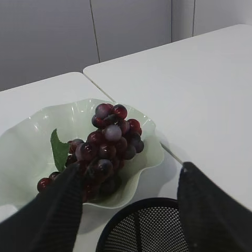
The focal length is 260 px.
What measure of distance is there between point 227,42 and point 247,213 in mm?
787

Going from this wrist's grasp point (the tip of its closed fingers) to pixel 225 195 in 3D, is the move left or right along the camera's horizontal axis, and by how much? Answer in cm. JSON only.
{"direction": "right", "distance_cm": 3.3}

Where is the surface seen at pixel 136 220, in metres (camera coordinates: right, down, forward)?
(0.008, 0.072, 0.199)

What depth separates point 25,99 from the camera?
1.864ft

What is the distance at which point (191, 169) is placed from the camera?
0.109 m

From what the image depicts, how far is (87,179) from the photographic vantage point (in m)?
0.270

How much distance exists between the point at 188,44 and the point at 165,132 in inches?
17.83

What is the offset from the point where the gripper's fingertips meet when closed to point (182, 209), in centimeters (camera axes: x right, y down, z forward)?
(2.3, 1.5, -0.9)

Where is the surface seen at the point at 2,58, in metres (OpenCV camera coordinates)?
(-0.441, -0.242, 0.932)

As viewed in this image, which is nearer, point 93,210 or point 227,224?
point 227,224

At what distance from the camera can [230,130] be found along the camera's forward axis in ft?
1.390

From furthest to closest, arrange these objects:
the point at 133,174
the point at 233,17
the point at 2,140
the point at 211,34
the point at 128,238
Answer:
1. the point at 233,17
2. the point at 211,34
3. the point at 2,140
4. the point at 133,174
5. the point at 128,238

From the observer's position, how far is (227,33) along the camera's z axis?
832mm

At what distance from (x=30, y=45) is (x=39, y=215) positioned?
3.234 ft

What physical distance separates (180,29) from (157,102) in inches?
33.13

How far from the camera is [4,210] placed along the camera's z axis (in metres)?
0.330

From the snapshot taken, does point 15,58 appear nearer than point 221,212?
No

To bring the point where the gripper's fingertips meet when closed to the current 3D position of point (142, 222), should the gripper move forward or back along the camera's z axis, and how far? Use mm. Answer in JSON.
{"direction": "forward", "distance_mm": 79}

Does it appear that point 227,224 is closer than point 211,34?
Yes

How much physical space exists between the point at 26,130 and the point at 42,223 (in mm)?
340

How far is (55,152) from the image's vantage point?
34.4 centimetres

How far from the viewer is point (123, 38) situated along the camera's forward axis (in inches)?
44.34

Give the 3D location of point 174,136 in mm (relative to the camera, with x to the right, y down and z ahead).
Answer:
(80, 17, 425)

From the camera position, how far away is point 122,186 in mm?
333

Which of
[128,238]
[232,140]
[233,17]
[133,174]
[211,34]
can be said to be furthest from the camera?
[233,17]

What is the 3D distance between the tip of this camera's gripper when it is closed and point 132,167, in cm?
22.2

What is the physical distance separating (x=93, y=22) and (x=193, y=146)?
0.803 m
